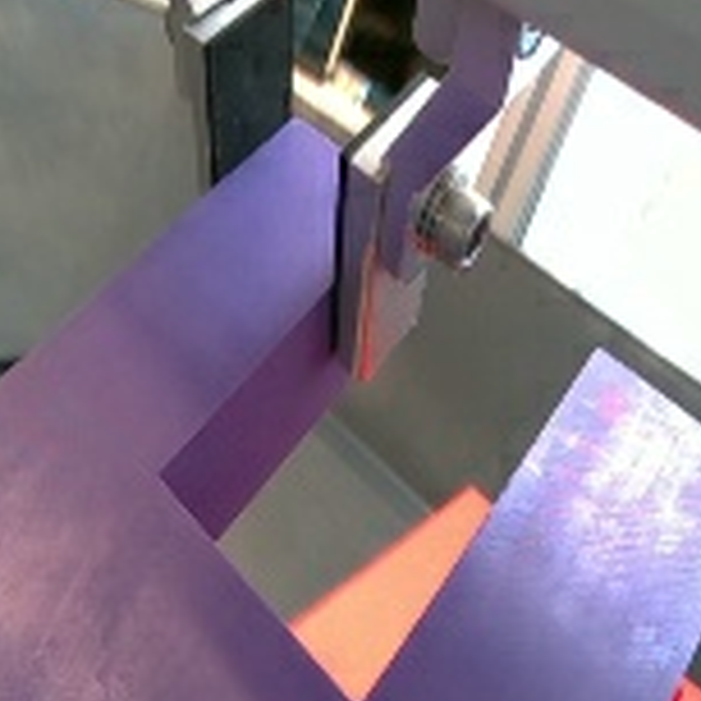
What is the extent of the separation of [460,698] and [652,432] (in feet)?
0.157

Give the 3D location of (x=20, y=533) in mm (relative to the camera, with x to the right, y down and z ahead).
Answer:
(-48, 20, 99)

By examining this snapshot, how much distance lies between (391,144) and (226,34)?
3.8 centimetres

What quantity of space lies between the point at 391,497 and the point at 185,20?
0.406 m

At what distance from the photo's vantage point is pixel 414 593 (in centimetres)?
32.6

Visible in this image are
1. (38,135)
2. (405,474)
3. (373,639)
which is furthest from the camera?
(405,474)

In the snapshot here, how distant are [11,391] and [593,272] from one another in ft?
1.717

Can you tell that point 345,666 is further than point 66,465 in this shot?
Yes

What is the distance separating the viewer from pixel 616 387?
0.123m

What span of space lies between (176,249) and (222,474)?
0.032 m

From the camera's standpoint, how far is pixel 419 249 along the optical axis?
0.122 m

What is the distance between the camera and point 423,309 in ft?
1.774

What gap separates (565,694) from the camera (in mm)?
96

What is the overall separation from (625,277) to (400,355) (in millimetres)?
174

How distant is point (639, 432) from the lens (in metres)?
0.118

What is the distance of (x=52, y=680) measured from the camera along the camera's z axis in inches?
3.51

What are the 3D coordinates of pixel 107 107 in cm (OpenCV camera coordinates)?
(-17.4, -13.0, 50.3)

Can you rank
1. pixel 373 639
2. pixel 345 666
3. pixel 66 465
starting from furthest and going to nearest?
pixel 373 639 → pixel 345 666 → pixel 66 465

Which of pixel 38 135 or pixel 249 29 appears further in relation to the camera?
pixel 38 135

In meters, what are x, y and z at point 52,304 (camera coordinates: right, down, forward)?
(-0.184, -0.021, 0.425)

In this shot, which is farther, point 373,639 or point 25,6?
point 25,6

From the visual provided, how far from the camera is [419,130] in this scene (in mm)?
114

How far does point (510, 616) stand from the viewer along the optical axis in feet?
0.330
